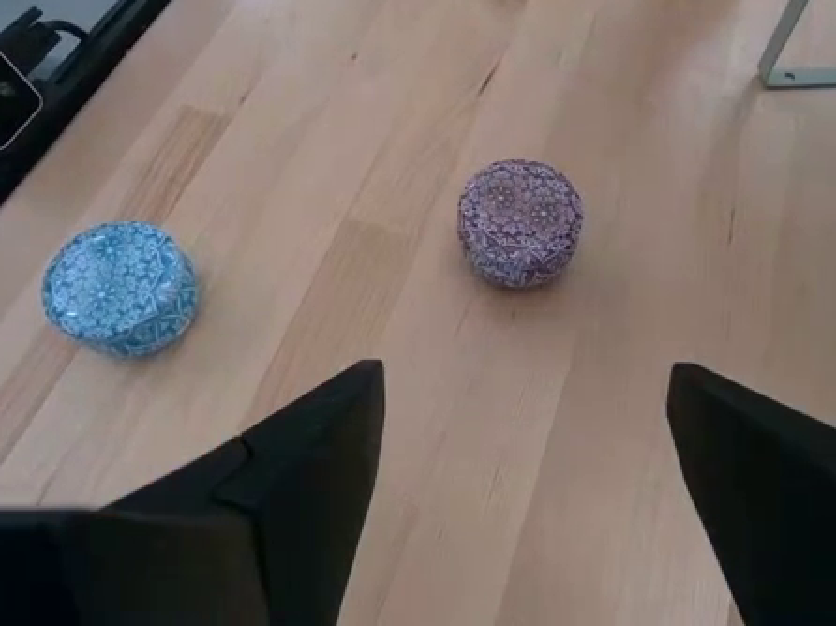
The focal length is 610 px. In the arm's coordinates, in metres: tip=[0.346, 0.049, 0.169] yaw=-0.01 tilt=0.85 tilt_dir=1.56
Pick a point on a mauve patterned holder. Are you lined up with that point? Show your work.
Mauve patterned holder: at (518, 223)
Spot straight below the gripper: (498, 518)
Offset right in the image: about 0.010 m
Offset up in the image: about 0.129 m
Image right, in the arm's axes = (cos(yaw), sin(yaw)) = (cos(-0.01), sin(-0.01)) = (1.000, -0.010)
Image up, in the arm's axes = (-sin(yaw), cos(yaw)) = (0.010, 1.000)
Move = offset right * image right + offset up * image up = 0.010 * (1.000, -0.010) + 0.129 * (0.010, 1.000) = (0.011, 0.129) m
Goal = tip + move = (0.346, 0.049) + (0.011, 0.129) = (0.357, 0.178) m
Length of the move = sqrt(0.011^2 + 0.129^2) = 0.129 m
Lined up (within 0.02 m)? 0.129 >= 0.02, so no
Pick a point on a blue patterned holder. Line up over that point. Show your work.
Blue patterned holder: at (117, 285)
Spot straight below the gripper: (498, 518)
Offset right in the image: about -0.171 m
Offset up in the image: about 0.090 m
Image right, in the arm's axes = (cos(yaw), sin(yaw)) = (cos(-0.01), sin(-0.01)) = (1.000, -0.010)
Image up, in the arm's axes = (-sin(yaw), cos(yaw)) = (0.010, 1.000)
Move = offset right * image right + offset up * image up = -0.171 * (1.000, -0.010) + 0.090 * (0.010, 1.000) = (-0.170, 0.092) m
Goal = tip + move = (0.346, 0.049) + (-0.170, 0.092) = (0.176, 0.141) m
Length of the move = sqrt((-0.170)^2 + 0.092^2) = 0.193 m
Lined up already (within 0.02 m)? 0.193 >= 0.02, so no
